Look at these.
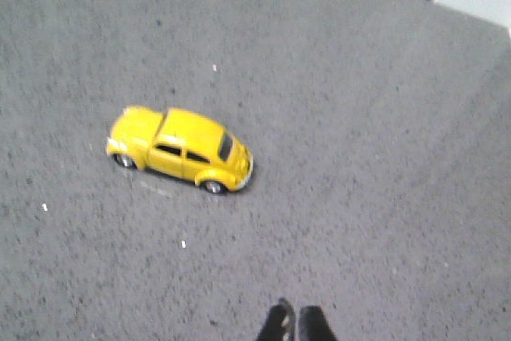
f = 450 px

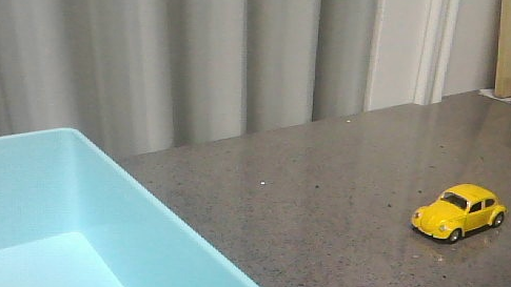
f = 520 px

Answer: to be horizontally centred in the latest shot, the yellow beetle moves left.
